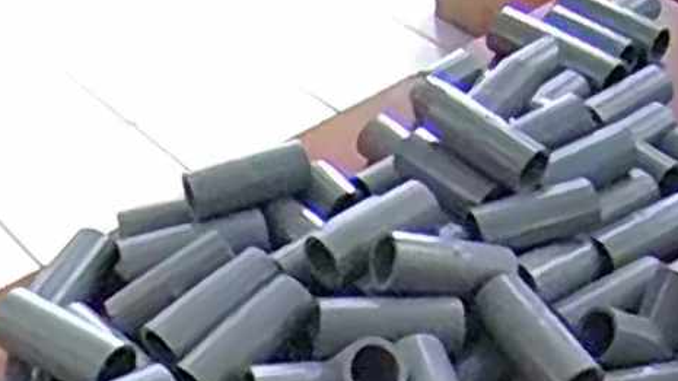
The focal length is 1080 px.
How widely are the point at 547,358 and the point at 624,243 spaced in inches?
4.40

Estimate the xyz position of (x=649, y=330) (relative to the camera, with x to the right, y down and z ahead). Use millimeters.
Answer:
(154, 70, 528)

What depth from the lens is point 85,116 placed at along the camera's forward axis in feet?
6.403

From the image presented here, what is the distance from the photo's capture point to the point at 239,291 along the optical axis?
21.99 inches

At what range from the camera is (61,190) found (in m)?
1.814

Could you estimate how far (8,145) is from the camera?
1883 mm

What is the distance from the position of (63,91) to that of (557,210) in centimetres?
155.1

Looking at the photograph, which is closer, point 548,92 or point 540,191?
point 540,191

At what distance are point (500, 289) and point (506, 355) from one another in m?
0.032

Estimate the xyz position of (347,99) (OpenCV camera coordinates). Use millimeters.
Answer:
(19, -195, 2339)

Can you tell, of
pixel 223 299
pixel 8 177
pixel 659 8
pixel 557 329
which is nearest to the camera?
pixel 557 329

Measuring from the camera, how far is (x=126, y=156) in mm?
1834

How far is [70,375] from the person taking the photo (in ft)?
1.690

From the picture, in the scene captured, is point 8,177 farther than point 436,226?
Yes

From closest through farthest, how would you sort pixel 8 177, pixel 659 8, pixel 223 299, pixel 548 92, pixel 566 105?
pixel 223 299, pixel 566 105, pixel 548 92, pixel 659 8, pixel 8 177

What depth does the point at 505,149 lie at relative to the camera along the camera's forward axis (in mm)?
582

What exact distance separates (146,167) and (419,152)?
1.272 meters

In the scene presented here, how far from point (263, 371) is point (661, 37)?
43.3 centimetres

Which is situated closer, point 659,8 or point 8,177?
point 659,8

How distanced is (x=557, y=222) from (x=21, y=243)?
1.316 metres

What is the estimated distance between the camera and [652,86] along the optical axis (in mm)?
693

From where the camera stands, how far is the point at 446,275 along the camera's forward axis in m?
0.520

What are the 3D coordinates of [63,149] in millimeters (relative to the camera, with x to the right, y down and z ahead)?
(-465, -69, 1875)
